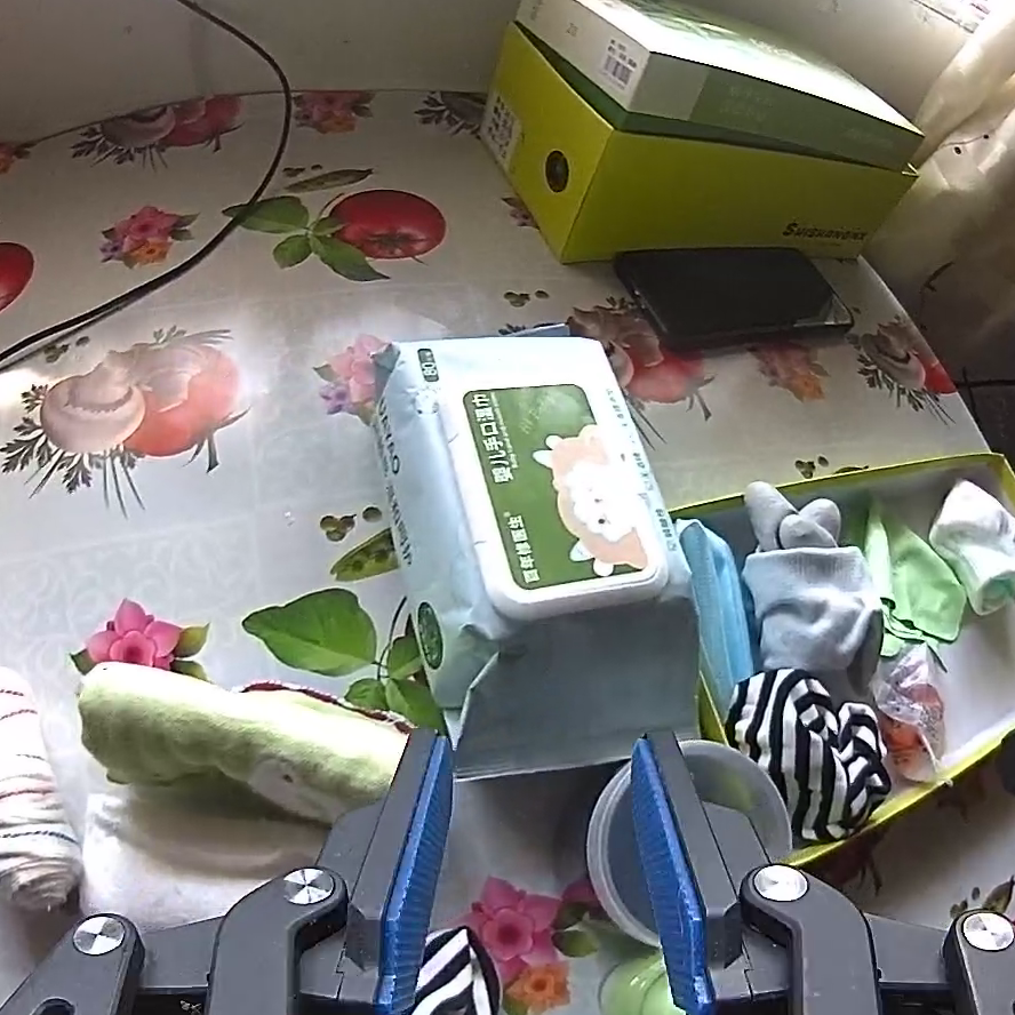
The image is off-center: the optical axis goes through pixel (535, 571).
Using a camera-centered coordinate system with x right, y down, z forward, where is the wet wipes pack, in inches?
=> (0.1, -0.1, 8.9)
